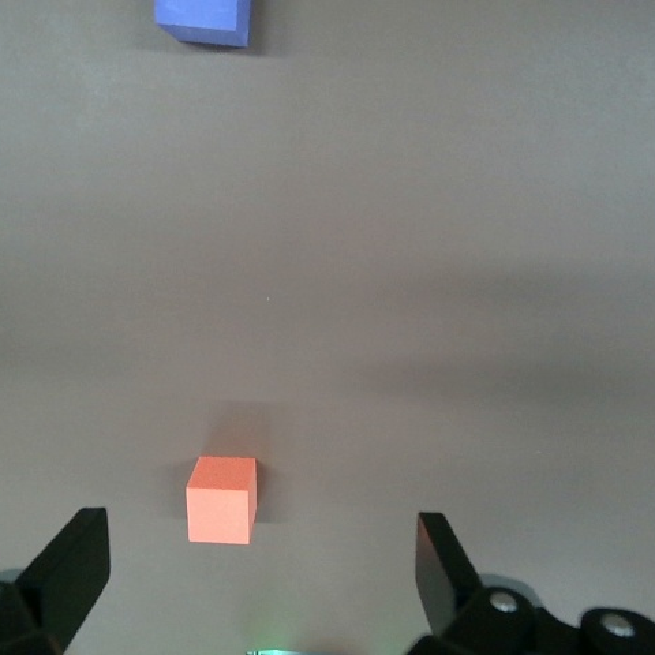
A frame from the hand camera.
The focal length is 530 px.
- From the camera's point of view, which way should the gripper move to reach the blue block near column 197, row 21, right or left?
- Left
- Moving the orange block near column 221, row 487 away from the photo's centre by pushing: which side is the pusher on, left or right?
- Right
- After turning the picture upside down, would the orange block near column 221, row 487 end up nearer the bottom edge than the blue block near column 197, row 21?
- No
